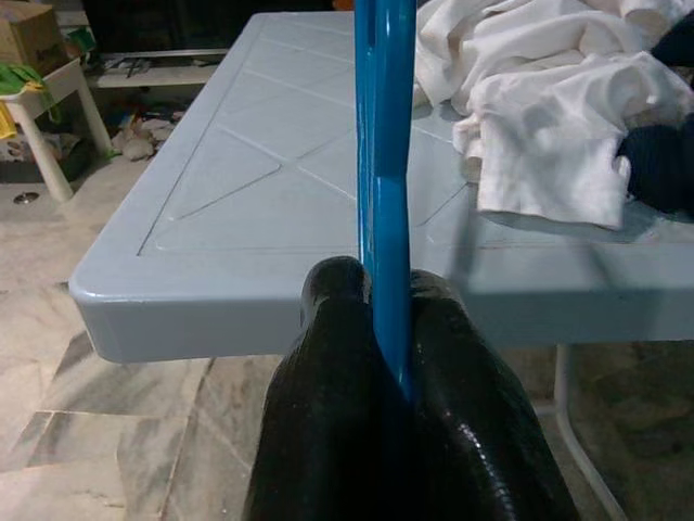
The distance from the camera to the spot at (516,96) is 11 inches.
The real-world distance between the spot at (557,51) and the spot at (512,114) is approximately 3 inches.
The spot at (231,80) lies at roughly 18 inches from the camera.
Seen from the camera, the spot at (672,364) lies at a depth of 42 inches.
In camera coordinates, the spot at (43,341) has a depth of 45 inches.
